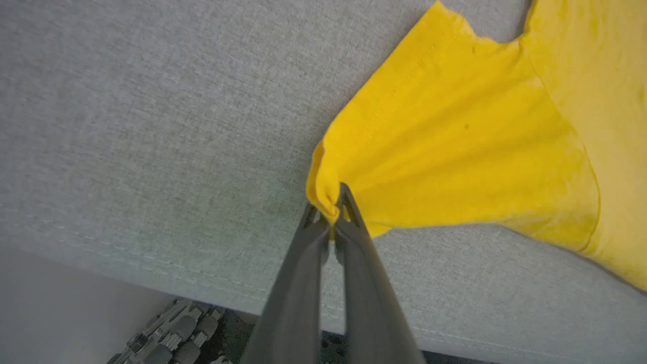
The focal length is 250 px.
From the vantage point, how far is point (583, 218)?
0.467 feet

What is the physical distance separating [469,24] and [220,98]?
5.54 inches

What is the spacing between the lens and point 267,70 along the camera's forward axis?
105 millimetres

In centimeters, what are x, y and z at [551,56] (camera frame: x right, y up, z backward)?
(14.0, 7.1, -14.4)

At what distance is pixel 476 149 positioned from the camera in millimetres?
130

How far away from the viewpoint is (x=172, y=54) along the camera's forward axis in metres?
0.096

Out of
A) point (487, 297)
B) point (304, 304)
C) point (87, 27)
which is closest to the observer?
point (304, 304)

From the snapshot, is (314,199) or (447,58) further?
(447,58)

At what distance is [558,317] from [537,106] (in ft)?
0.498

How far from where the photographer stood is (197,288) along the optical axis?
10.8 cm

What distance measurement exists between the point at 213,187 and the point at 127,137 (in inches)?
1.44

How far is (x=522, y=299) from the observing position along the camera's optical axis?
0.509ft

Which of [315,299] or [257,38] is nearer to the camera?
[315,299]

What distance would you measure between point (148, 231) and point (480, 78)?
0.176 m

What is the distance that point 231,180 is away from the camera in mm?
103

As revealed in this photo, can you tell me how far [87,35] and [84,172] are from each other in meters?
0.053

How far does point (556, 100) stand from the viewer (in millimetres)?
145

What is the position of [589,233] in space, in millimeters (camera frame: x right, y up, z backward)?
(168, -38, -146)

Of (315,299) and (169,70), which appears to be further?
(169,70)

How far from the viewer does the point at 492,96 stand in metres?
0.131

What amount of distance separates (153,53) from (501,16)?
18.8 cm

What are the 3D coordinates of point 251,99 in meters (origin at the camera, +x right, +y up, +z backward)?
(-0.030, 0.031, -0.104)

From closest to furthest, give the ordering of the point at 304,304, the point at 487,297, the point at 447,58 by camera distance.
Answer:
the point at 304,304
the point at 447,58
the point at 487,297
